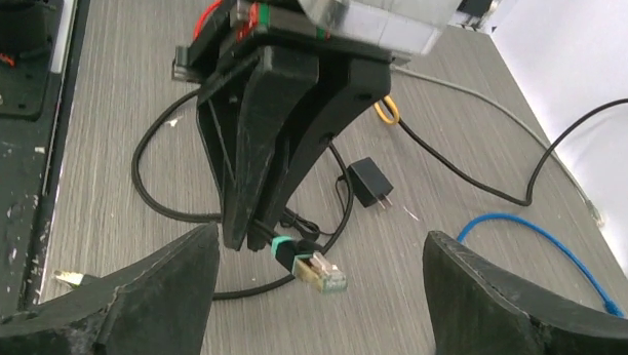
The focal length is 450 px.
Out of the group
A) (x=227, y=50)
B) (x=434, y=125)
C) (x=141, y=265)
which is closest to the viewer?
(x=141, y=265)

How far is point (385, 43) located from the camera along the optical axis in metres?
0.13

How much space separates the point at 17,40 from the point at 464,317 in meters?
0.50

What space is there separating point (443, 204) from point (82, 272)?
40.8 cm

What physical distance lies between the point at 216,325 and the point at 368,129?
327 millimetres

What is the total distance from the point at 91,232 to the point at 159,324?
0.34 metres

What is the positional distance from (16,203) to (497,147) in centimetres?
61.1

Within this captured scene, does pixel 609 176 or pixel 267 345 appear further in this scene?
pixel 609 176

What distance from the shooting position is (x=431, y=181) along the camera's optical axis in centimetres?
57.9

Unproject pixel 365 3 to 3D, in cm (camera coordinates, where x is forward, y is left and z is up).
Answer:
(11.7, -1.4, 4.6)

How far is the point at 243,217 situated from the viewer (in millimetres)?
225

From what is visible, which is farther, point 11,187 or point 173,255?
point 11,187

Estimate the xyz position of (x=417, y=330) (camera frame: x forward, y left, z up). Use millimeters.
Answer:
(444, -105, -156)

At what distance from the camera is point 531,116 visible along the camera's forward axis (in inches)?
29.89

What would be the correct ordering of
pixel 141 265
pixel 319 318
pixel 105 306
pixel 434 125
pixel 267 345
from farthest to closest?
pixel 434 125
pixel 319 318
pixel 267 345
pixel 141 265
pixel 105 306

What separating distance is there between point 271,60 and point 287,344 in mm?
302

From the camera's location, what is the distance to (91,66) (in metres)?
0.50

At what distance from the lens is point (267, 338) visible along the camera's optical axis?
390 mm

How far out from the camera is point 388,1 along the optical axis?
0.389 ft

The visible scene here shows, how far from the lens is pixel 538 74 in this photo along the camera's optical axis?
77.9 centimetres

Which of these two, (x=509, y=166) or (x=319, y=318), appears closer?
(x=319, y=318)

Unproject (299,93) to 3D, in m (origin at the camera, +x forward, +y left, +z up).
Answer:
(0.173, 0.006, 0.032)

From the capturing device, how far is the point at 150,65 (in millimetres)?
530
